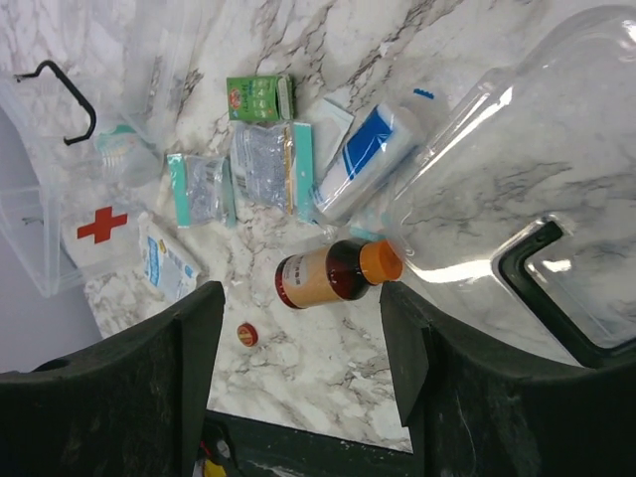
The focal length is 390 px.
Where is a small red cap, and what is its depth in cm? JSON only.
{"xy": [245, 332], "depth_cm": 42.5}
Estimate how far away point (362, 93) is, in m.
0.27
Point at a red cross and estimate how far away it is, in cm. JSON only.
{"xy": [104, 223], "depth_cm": 44.1}
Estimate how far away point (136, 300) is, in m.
0.60
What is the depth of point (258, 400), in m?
0.46
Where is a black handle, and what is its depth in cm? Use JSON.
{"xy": [590, 355], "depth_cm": 20.3}
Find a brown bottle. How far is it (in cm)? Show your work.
Location: (339, 272)
Opposite edges: (329, 246), (346, 299)
Apparent span = √((346 - 329)² + (299 - 246)²) = 56 px
Actual span ≈ 3.9 cm
Depth = focal length · actual span / apparent span = 390 · 3.9 / 56 = 27.2 cm
